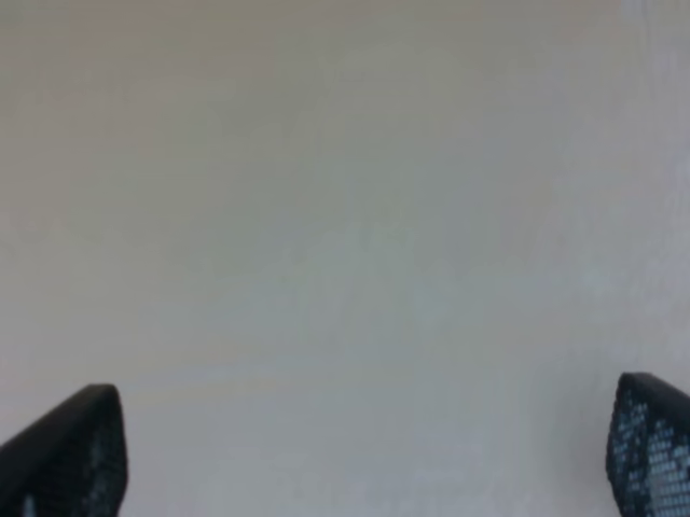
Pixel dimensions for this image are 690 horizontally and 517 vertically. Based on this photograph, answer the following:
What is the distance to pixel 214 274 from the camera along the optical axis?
37.6 centimetres

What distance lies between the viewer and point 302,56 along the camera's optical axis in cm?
40.3

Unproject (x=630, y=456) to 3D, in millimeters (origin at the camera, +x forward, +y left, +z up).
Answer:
(104, -44, -31)

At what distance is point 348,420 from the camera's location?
1.188 ft

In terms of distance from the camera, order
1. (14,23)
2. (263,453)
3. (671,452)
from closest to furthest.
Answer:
(671,452) < (263,453) < (14,23)

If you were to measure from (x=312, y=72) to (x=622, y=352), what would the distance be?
0.244 metres

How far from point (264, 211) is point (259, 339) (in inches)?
2.94

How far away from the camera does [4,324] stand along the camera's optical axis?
0.368m

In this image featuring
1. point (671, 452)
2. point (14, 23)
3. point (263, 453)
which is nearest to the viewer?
point (671, 452)

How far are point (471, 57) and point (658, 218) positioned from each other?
5.78 inches

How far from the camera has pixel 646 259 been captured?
0.385 m

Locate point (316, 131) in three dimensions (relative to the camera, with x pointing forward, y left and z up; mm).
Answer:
(394, 19, 77)

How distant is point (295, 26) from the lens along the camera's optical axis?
407mm

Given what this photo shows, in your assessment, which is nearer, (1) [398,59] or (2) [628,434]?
(2) [628,434]

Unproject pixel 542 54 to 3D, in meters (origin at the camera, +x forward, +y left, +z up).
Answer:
(0.408, -0.120, 0.126)

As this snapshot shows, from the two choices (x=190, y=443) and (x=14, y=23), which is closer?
(x=190, y=443)

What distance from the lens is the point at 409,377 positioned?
14.47 inches

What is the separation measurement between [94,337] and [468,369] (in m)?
0.209

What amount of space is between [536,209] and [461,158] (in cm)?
5.3

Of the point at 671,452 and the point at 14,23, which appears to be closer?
the point at 671,452

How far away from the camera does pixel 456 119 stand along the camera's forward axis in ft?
1.307

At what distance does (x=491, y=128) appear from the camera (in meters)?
0.398

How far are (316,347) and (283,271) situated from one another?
47 millimetres
